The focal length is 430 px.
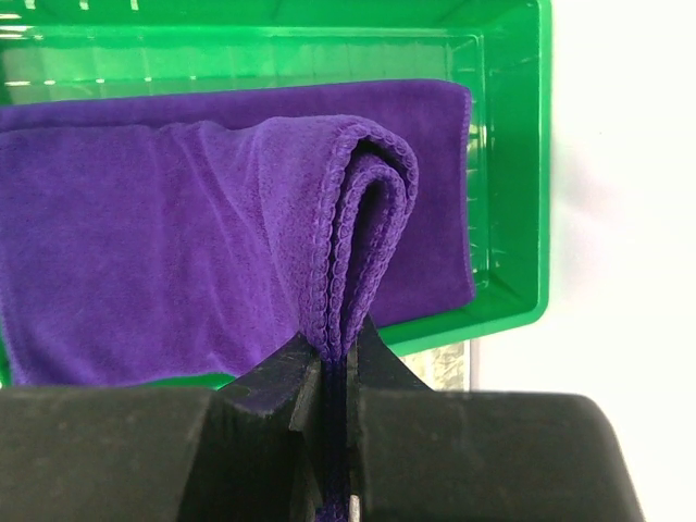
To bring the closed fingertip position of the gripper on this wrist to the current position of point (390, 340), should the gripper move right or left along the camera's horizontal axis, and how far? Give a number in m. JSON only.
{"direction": "right", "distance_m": 0.029}

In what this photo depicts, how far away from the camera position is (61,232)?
222 millimetres

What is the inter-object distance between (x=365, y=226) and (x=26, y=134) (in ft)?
0.664

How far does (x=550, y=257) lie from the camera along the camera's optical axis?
33.3 cm

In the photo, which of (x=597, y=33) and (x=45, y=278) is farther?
(x=597, y=33)

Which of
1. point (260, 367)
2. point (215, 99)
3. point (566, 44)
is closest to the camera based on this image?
point (260, 367)

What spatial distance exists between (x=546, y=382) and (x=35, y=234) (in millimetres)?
369

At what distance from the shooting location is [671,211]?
24.3 cm

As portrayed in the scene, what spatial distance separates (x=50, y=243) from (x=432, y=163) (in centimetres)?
23.2

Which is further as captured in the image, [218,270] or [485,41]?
[485,41]

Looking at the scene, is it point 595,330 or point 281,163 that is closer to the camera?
point 281,163

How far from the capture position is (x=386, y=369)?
0.087 m

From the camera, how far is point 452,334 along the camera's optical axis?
1.025ft

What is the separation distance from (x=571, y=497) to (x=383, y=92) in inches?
11.19

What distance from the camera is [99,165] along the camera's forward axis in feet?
0.737

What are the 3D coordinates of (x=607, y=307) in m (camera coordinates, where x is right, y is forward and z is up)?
(0.172, 0.291, -0.033)

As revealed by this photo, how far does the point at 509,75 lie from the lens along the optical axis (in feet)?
1.053

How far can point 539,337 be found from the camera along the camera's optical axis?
1.163 ft

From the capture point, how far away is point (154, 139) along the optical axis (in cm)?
23.3

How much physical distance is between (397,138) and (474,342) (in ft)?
1.082

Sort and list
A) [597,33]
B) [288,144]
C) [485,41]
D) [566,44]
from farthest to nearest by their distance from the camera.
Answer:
[485,41] > [566,44] > [597,33] > [288,144]

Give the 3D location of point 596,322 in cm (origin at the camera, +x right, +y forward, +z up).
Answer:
(17.0, 30.1, -4.5)

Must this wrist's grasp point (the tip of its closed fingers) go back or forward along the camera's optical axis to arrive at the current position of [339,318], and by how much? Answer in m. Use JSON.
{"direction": "back", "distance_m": 0.043}

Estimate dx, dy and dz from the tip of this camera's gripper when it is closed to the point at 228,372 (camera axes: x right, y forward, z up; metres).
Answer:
(-0.071, 0.106, -0.050)

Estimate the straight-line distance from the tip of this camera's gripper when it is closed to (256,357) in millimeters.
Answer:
123

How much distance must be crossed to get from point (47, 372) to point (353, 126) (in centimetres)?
22.6

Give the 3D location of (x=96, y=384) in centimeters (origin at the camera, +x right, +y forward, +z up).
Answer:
(-14.5, 23.5, -7.0)
